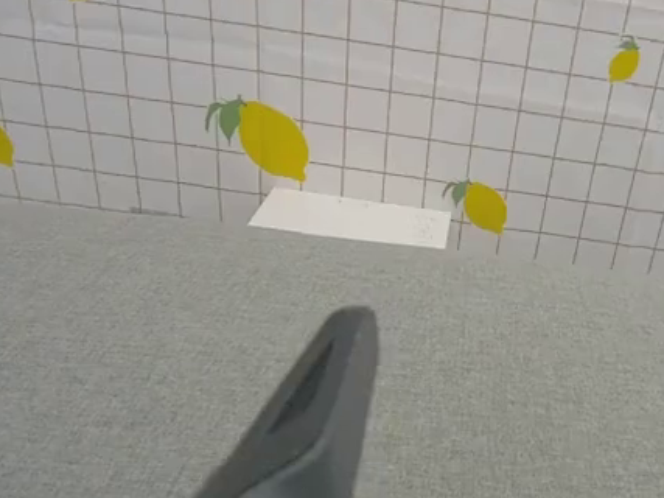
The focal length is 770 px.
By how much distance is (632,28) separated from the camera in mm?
770

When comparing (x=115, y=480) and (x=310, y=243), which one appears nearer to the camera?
(x=115, y=480)

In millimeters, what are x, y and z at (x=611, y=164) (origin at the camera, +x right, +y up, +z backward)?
(325, 102, -845)

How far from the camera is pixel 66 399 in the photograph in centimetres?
29.4

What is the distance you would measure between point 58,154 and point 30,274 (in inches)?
26.04

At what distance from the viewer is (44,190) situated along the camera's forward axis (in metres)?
1.01

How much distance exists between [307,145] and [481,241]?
0.779ft

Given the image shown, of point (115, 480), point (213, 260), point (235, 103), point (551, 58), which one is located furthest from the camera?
point (235, 103)

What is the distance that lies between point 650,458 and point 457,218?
67.8 cm

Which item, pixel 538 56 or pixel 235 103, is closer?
pixel 538 56

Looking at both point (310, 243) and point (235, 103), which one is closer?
point (310, 243)

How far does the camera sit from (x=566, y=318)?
0.35 metres

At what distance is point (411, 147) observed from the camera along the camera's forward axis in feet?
2.93

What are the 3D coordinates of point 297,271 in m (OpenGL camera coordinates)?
(-0.015, -0.011, -0.381)

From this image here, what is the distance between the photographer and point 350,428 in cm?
9.1

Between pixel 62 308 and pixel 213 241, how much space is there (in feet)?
0.28

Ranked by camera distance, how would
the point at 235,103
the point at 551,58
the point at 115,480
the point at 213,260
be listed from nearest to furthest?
the point at 115,480
the point at 213,260
the point at 551,58
the point at 235,103

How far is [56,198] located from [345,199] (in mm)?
358

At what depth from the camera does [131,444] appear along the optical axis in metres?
0.27

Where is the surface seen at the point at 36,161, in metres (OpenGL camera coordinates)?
(-0.348, 0.106, -1.011)

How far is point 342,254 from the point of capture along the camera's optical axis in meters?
0.40

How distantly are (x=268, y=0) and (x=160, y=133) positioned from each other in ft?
0.70

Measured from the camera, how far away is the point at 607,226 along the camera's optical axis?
0.88 meters
